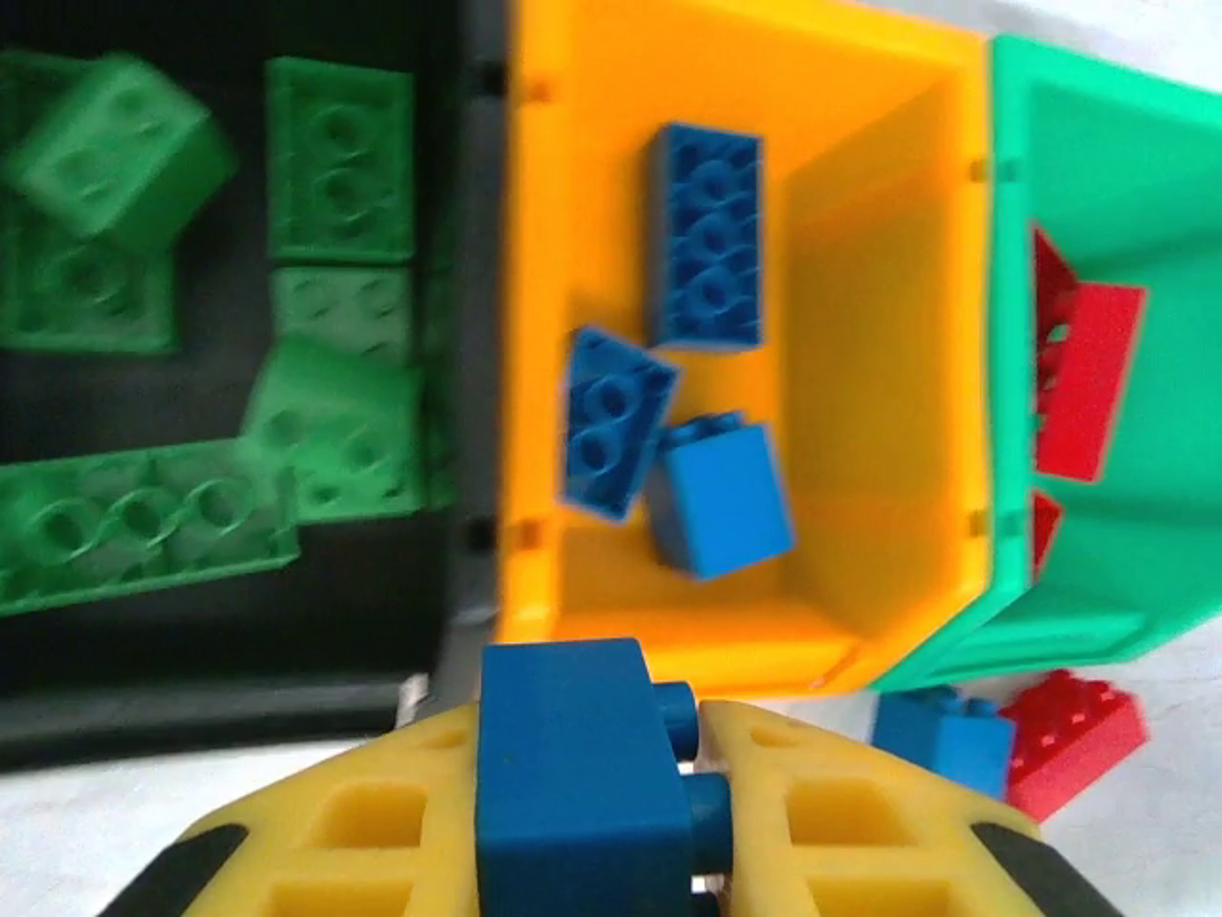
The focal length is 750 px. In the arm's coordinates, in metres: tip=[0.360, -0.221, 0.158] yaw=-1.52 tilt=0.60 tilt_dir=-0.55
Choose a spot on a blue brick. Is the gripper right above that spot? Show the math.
Blue brick: at (564, 755)
Going straight down, the gripper lands at: (496, 647)
Offset right in the picture: about -0.012 m (as if seen from straight overhead; perspective puts the point's pixel right of the landing spot)
Offset up in the picture: about 0.006 m (as if seen from straight overhead; perspective puts the point's pixel below the landing spot)
Picture right, in the arm's axes = (cos(yaw), sin(yaw)) = (cos(-1.52), sin(-1.52)) = (0.051, -0.999)
Picture up, in the arm's axes = (-sin(yaw), cos(yaw)) = (0.999, 0.051)
Move = offset right * picture right + offset up * picture up = -0.012 * (0.051, -0.999) + 0.006 * (0.999, 0.051) = (0.005, 0.012) m
Target = tip + move = (0.360, -0.221) + (0.005, 0.012) = (0.365, -0.209) m
Distance to move = sqrt(0.005^2 + 0.012^2) = 0.013 m
Lined up (within 0.02 m)? 0.013 < 0.02, so yes
